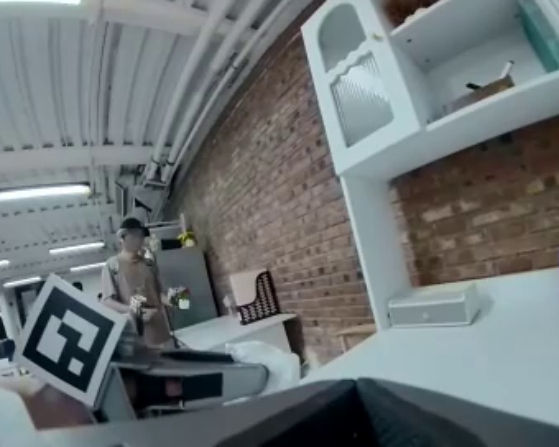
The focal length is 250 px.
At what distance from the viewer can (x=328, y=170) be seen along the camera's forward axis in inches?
48.51

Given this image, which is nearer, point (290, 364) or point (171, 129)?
point (290, 364)

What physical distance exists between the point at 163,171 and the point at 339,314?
2772mm

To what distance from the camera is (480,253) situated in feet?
2.101

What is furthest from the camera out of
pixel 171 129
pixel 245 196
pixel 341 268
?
pixel 171 129

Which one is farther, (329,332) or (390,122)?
(329,332)

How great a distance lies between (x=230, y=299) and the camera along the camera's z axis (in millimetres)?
2127

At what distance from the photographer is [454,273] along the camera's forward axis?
71.7 centimetres

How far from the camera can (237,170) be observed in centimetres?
203.9

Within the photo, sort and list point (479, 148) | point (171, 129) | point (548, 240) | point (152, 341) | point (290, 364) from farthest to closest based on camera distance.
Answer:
1. point (171, 129)
2. point (152, 341)
3. point (479, 148)
4. point (548, 240)
5. point (290, 364)

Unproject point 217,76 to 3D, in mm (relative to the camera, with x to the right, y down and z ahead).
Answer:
(-520, -1127, 1868)

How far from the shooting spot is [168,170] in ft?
9.928

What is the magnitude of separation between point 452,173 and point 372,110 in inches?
14.76

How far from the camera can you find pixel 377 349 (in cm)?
54.8

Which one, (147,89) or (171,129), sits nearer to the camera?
(147,89)

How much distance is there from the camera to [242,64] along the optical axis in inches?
71.62

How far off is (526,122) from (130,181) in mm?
4183

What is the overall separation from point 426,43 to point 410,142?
0.359m

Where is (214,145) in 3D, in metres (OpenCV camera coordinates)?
(-0.635, -0.742, 2.434)

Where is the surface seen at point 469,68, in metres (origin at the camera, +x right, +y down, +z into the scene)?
(0.565, -0.533, 0.582)

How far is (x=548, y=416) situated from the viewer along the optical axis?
0.411 feet

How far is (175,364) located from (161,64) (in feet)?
8.424

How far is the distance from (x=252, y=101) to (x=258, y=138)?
13.37 inches
